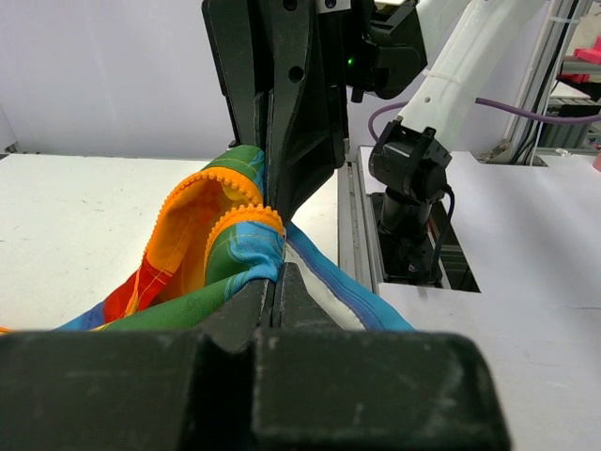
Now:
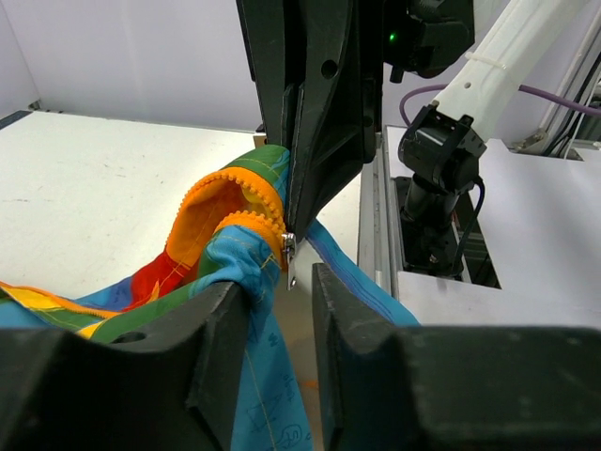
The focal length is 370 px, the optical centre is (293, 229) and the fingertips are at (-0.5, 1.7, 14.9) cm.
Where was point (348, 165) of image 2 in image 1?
[321, 170]
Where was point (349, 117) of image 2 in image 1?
[318, 123]
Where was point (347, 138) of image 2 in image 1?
[317, 142]
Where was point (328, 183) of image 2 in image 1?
[302, 185]
